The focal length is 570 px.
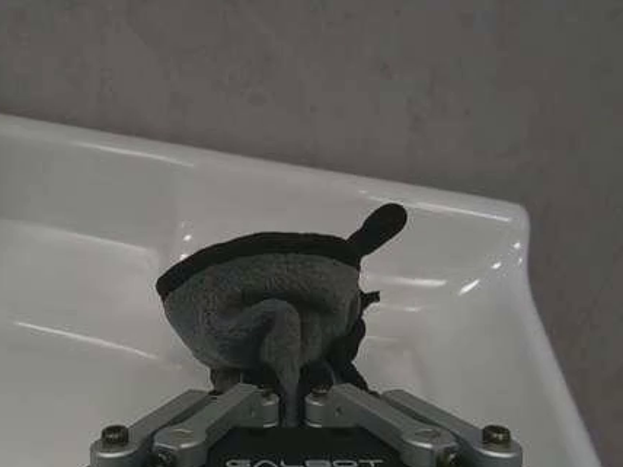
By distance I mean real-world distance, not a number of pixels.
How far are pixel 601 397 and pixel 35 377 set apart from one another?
42.9 centimetres

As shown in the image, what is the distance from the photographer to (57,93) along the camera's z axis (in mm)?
370

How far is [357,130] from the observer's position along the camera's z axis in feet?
1.229

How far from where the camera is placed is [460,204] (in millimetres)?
369

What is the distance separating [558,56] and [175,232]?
25.6cm

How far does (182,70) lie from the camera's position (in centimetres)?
35.9

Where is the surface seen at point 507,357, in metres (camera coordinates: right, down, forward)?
(0.102, 0.065, 0.307)

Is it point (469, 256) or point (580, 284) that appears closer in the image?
point (469, 256)

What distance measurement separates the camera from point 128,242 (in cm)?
37.9

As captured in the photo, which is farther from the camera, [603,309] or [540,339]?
[603,309]

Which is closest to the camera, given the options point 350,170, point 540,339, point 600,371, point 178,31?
point 540,339

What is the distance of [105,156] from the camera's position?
359 millimetres

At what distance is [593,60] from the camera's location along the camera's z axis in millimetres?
348

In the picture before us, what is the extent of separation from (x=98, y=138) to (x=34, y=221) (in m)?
0.078

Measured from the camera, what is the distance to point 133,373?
30.6 centimetres

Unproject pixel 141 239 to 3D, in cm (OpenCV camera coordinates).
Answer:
(-11.6, 0.4, 37.7)

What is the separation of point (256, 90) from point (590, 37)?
0.196 meters

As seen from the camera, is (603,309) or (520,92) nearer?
(520,92)

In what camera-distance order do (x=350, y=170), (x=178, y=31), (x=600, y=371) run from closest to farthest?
(x=178, y=31) < (x=350, y=170) < (x=600, y=371)

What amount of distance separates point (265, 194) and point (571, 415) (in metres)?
0.207

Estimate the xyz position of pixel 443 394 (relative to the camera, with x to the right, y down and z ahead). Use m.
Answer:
(0.069, 0.086, 0.306)

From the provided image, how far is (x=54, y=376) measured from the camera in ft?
1.022

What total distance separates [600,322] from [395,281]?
0.602 ft
